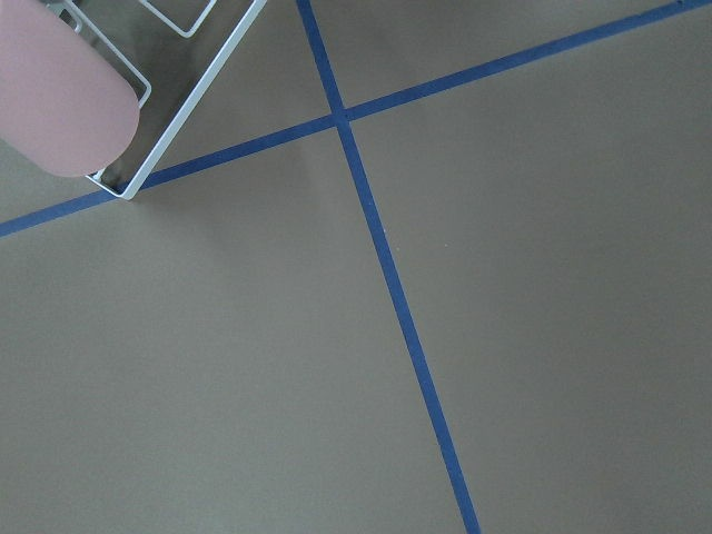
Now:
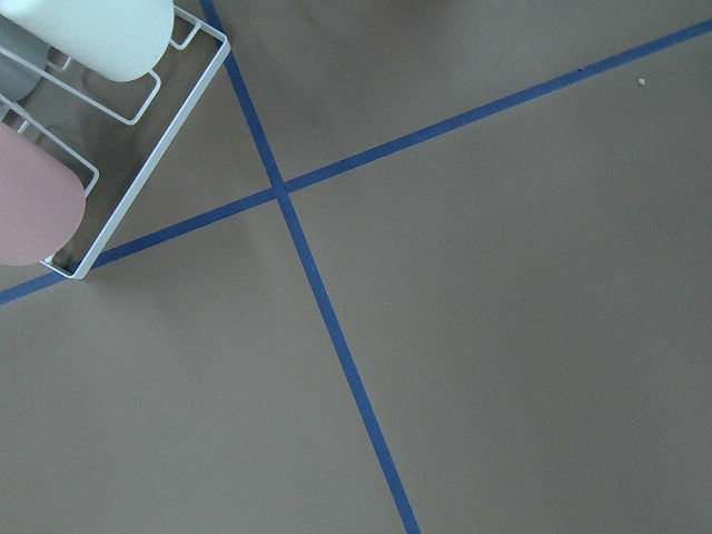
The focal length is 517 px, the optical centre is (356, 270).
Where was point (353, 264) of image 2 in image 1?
[413, 201]
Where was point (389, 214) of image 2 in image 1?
[456, 150]
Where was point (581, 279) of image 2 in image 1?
[659, 234]
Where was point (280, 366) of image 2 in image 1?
[330, 303]
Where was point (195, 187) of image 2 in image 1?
[250, 109]
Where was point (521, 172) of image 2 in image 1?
[604, 113]
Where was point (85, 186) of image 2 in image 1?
[138, 98]
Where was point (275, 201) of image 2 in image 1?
[334, 129]
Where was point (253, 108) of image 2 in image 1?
[316, 26]
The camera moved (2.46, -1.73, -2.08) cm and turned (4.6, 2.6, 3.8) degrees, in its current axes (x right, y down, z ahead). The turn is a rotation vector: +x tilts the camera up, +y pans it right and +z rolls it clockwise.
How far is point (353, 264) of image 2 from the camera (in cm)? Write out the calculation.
Same point in image 1: (413, 201)
Lens distortion: small
Corrected for the turn = (413, 201) rotated by (-4.6, -2.6, -3.8) degrees = (386, 240)
Shift in x = 386 - 353 = 33 px
Pixels from centre = 386 - 356 = 30 px
Depth = (focal length * move right - pixels from centre * move ahead) / shift = (517 * 2.46 - 30 * (-2.08)) / 33 = (1271.82 - (-62.4)) / 33 = 1334.22 / 33 = 40.4 cm
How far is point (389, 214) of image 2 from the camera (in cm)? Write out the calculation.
Same point in image 1: (456, 150)
Lens distortion: small
Corrected for the turn = (456, 150) rotated by (-4.6, -2.6, -3.8) degrees = (424, 188)
Shift in x = 424 - 389 = 35 px
Pixels from centre = 424 - 356 = 68 px
Depth = (focal length * move right - pixels from centre * move ahead) / shift = (517 * 2.46 - 68 * (-2.08)) / 35 = (1271.82 - (-141.44)) / 35 = 1413.26 / 35 = 40.4 cm
